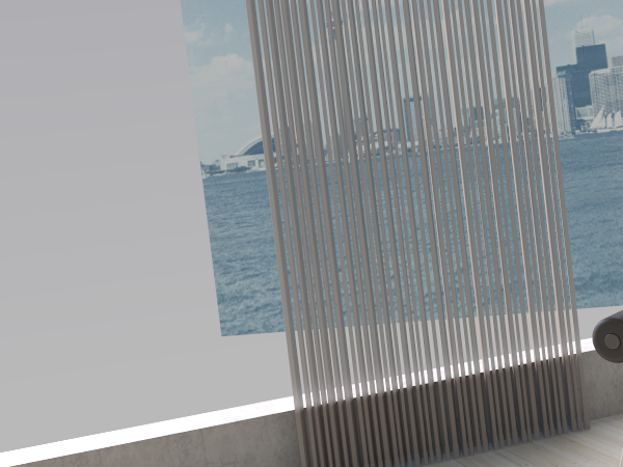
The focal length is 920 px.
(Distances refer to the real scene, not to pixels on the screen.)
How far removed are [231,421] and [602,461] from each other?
4.04 ft

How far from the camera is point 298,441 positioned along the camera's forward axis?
3.16m

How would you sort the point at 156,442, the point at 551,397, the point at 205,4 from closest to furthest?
1. the point at 156,442
2. the point at 551,397
3. the point at 205,4

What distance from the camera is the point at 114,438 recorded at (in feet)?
10.0

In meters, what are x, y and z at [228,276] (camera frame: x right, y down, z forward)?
(-3.09, 1.60, 34.48)

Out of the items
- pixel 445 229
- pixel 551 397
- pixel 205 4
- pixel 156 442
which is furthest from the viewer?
pixel 205 4

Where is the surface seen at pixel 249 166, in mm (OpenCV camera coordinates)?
(-2281, -2477, 33895)

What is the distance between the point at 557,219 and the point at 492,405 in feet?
2.32

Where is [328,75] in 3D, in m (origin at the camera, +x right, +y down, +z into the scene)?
(0.06, -0.53, 3.06)

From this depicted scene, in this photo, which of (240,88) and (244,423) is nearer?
(244,423)

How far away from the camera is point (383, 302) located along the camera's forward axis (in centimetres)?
315

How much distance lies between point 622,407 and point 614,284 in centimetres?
2949

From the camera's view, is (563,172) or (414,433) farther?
(563,172)

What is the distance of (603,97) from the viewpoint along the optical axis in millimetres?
31020

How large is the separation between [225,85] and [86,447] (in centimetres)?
3151

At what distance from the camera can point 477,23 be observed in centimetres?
322

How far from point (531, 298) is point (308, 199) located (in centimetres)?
91

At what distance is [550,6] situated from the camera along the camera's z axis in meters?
31.1

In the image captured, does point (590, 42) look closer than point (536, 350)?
No

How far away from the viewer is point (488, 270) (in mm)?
3266

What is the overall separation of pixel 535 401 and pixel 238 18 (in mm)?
31478

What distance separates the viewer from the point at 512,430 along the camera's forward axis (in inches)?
131

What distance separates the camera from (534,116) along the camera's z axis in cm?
3156
